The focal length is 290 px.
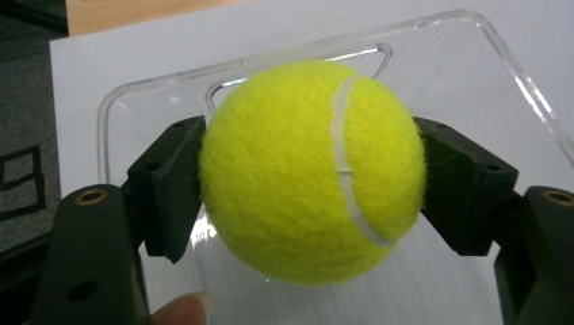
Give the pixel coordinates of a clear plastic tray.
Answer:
(515, 75)

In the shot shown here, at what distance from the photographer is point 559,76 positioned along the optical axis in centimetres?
20.4

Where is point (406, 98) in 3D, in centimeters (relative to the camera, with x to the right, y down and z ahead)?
(7.8, -4.2, 19.2)

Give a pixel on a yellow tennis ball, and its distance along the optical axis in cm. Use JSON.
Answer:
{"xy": [312, 168], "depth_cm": 7.5}

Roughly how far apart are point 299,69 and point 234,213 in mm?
46

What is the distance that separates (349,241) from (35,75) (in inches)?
52.06

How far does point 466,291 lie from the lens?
154 millimetres

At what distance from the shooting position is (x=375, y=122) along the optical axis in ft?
0.258

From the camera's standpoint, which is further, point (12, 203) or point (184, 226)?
point (12, 203)

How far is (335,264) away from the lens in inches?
3.20

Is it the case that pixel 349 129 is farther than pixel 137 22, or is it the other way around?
pixel 137 22

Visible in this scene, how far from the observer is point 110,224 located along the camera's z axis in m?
0.065

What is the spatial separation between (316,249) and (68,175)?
0.180m

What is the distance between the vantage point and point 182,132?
0.311ft

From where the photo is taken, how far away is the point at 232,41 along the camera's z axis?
224mm

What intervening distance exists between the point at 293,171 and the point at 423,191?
4.4 cm

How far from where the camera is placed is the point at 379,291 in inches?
5.98

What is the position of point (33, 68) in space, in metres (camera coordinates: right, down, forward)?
(-0.885, -0.329, 1.016)

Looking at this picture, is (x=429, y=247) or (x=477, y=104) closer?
(x=429, y=247)
